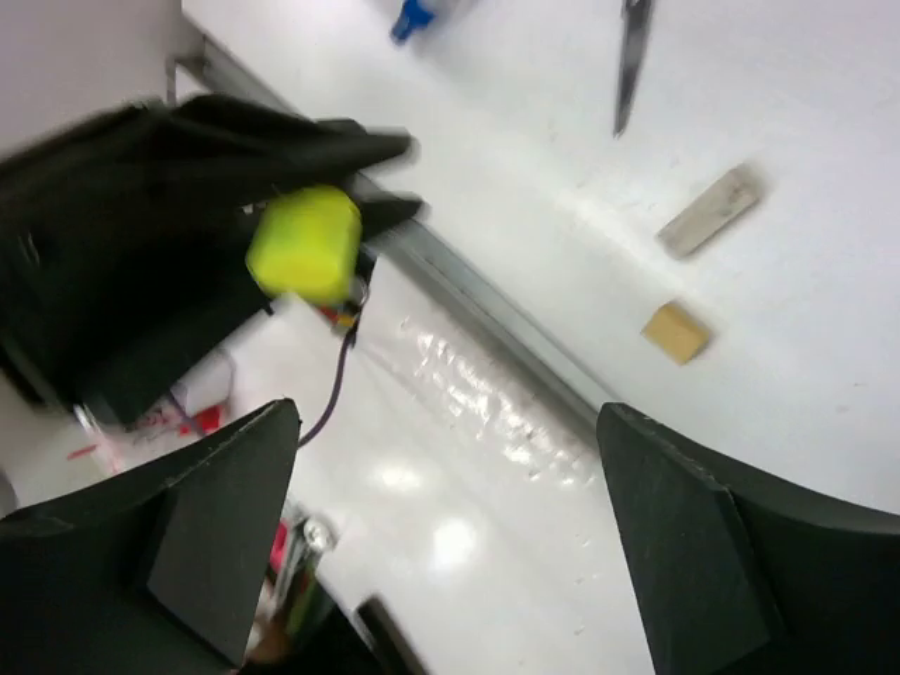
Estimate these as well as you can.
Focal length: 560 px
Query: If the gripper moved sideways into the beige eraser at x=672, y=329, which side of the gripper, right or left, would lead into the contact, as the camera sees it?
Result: right
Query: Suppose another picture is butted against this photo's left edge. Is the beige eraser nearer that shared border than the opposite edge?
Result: no
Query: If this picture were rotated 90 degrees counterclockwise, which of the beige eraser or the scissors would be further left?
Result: the scissors
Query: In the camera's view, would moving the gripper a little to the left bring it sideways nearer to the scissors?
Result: no
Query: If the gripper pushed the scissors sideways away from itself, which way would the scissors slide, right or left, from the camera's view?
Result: right
